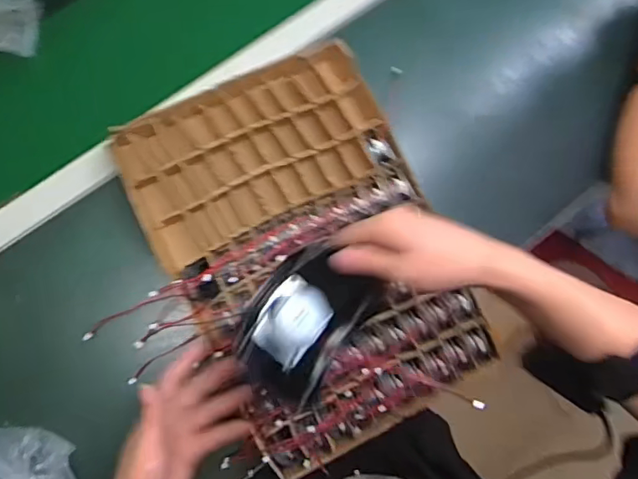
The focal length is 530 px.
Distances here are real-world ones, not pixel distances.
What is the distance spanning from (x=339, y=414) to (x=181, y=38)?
24.28 inches

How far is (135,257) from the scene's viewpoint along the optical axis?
0.626 m

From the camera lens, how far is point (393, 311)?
64.4 cm

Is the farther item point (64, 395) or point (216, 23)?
point (216, 23)

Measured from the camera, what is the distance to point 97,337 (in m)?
0.607

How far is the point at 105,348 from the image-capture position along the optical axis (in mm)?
611

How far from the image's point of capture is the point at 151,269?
0.630 meters

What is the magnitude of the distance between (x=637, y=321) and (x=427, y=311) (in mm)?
280

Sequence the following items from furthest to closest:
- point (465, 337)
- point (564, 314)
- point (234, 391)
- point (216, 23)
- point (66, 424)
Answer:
1. point (216, 23)
2. point (465, 337)
3. point (66, 424)
4. point (234, 391)
5. point (564, 314)

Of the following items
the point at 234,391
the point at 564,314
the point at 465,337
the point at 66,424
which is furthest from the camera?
the point at 465,337

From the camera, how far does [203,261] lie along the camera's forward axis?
1.997ft

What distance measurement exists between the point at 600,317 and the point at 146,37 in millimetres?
733

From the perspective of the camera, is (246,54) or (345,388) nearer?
(345,388)

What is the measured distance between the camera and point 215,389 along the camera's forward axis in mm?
474

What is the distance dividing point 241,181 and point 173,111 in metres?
0.114

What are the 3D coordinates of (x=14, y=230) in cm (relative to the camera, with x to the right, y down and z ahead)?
(-37.2, -1.1, 62.5)

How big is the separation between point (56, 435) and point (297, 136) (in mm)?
448

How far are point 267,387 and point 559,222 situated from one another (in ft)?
1.667

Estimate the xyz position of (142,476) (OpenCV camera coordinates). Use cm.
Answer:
(-13.6, 18.2, 39.8)

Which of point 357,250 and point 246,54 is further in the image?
point 246,54

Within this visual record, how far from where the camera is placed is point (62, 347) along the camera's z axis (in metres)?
0.594

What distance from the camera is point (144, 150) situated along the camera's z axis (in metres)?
0.622

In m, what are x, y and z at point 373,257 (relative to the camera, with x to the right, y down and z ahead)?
(0.042, 0.014, 0.416)
